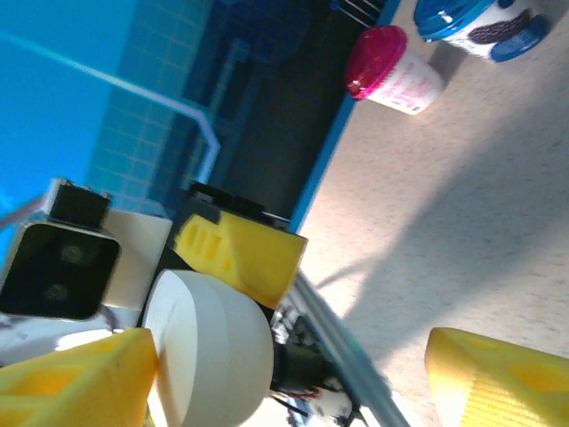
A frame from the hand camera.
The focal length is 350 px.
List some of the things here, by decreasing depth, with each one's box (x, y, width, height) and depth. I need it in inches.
- pink lidded cup: [345, 26, 100, 89], 16.7 in
- blue lidded cup: [413, 0, 136, 62], 13.4 in

